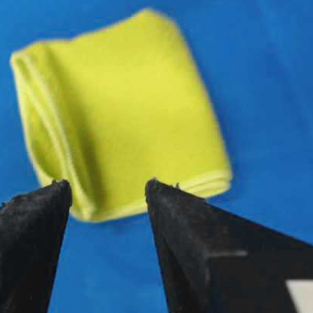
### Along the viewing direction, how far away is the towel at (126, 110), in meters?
Approximately 0.381 meters

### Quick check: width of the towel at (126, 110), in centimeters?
Approximately 14.5 centimeters

